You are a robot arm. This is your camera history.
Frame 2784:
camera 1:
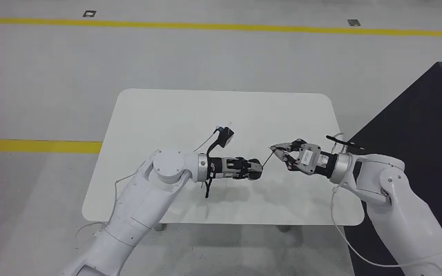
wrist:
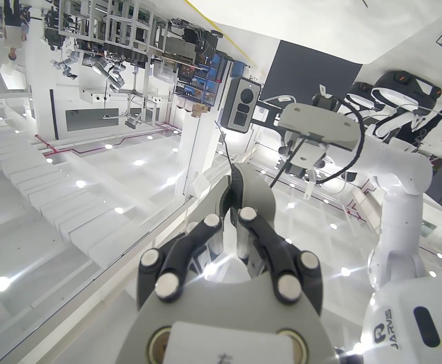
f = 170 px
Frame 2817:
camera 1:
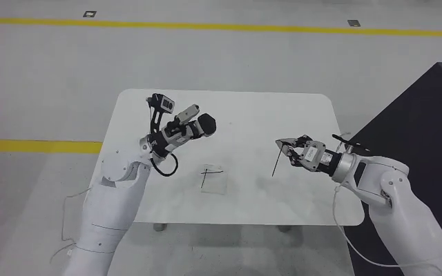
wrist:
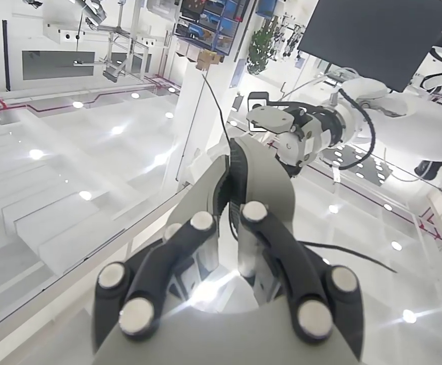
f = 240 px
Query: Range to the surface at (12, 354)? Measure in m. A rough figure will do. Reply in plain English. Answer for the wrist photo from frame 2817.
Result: The surface at (12, 354) sits 2.4 meters from the camera.
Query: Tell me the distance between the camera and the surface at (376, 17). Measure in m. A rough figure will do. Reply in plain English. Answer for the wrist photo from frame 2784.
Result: Relative to the camera, the surface at (376, 17) sits at a depth of 0.3 meters.
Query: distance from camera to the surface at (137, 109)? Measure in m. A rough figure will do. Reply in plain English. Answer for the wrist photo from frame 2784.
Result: The surface at (137, 109) appears at a camera distance of 5.2 meters.
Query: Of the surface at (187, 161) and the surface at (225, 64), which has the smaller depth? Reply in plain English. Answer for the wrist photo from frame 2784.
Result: Measured from the camera, the closer of the surface at (187, 161) and the surface at (225, 64) is the surface at (225, 64).
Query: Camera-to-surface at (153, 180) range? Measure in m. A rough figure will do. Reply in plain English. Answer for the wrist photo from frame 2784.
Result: Relative to the camera, the surface at (153, 180) sits at a depth of 4.4 meters.
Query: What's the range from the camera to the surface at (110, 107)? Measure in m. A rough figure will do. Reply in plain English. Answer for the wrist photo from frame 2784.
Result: Looking through the camera, the surface at (110, 107) is about 4.6 meters away.
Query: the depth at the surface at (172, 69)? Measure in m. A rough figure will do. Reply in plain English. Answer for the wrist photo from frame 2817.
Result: From the lens, the surface at (172, 69) is about 6.1 meters away.
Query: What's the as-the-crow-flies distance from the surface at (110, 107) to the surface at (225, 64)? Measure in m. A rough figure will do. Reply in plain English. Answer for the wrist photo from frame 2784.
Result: The direct distance between the surface at (110, 107) and the surface at (225, 64) works out to 3.6 meters.
